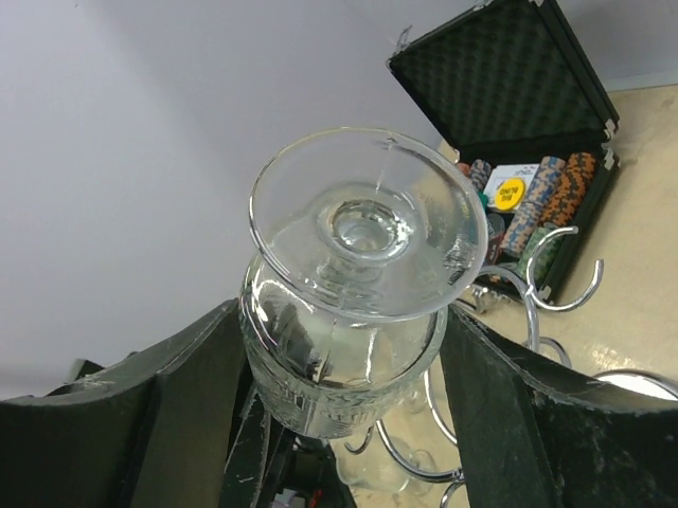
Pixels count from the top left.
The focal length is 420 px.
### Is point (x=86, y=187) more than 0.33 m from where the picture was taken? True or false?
True.

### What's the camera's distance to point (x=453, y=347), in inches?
5.1 in.

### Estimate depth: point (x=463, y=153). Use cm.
72.2 cm.

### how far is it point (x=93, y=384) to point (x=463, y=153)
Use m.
0.723 m.

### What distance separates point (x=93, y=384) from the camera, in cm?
7.6 cm.

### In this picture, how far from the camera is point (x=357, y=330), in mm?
123 mm.

